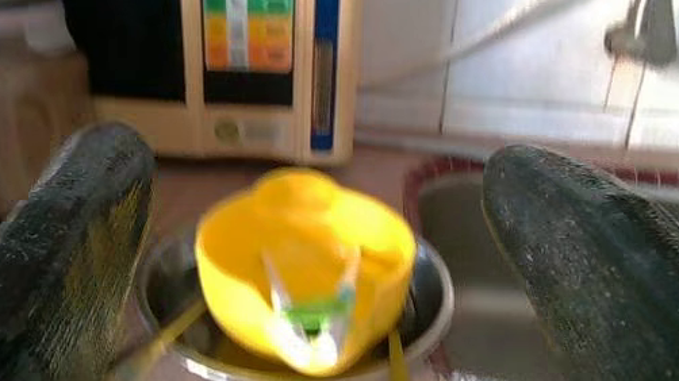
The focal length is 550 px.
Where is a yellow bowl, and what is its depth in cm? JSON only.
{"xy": [317, 229], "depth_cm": 32.5}
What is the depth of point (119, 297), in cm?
8.5
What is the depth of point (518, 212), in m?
0.090
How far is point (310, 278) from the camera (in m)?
0.292
